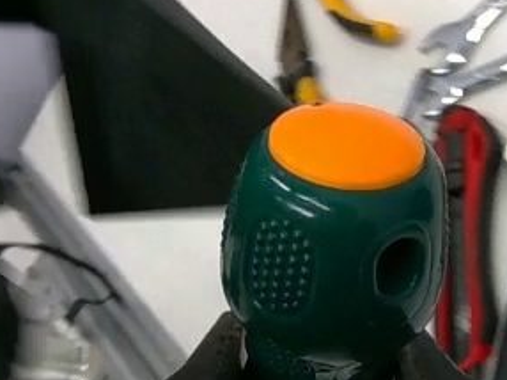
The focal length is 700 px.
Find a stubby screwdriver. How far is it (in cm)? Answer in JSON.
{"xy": [332, 245], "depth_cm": 9.2}
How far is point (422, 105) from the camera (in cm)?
41.0
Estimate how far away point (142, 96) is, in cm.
16.7
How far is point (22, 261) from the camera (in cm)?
63.1
